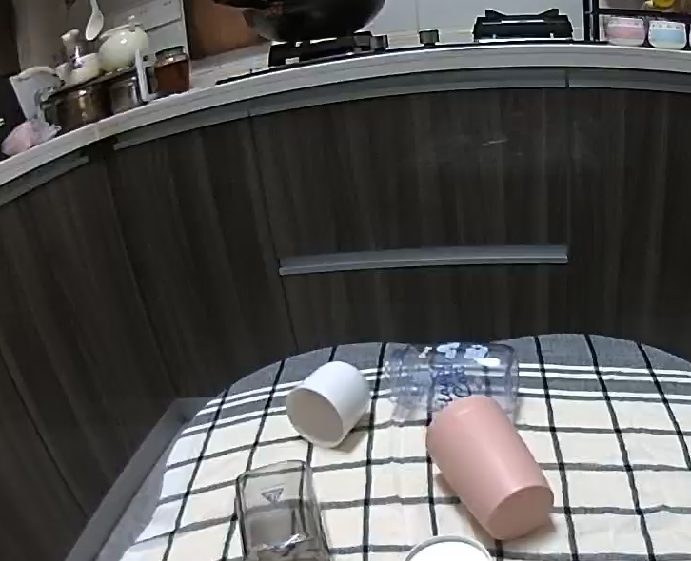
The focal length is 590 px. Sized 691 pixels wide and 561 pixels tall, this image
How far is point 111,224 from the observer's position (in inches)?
51.29

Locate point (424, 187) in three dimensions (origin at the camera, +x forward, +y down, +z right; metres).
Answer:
(1.113, -0.180, 0.144)

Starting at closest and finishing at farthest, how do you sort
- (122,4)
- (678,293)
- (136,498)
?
(678,293), (136,498), (122,4)

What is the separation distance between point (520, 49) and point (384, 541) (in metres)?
0.839

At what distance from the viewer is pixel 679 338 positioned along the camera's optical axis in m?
1.058

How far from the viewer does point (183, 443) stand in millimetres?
617

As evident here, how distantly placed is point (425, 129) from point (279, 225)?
36.2cm

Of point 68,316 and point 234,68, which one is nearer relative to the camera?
point 68,316

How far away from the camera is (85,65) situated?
1.638 meters

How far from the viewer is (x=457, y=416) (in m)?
0.459

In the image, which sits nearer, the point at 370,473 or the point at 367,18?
the point at 370,473

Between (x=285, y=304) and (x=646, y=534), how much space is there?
3.296 ft

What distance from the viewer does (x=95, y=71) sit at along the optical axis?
65.01 inches

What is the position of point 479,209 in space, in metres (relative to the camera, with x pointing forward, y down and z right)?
(1.099, -0.140, 0.249)

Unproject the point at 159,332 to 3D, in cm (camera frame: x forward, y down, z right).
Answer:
(143.2, 10.9, -47.4)

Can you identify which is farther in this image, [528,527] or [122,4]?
[122,4]

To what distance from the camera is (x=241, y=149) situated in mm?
1180

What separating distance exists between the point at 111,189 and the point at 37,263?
0.291m

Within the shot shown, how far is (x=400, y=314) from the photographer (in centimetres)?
123.0

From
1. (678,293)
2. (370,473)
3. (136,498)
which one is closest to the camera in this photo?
(370,473)

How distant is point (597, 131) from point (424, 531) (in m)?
0.818

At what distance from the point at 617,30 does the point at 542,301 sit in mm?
655

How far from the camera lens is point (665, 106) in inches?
35.83
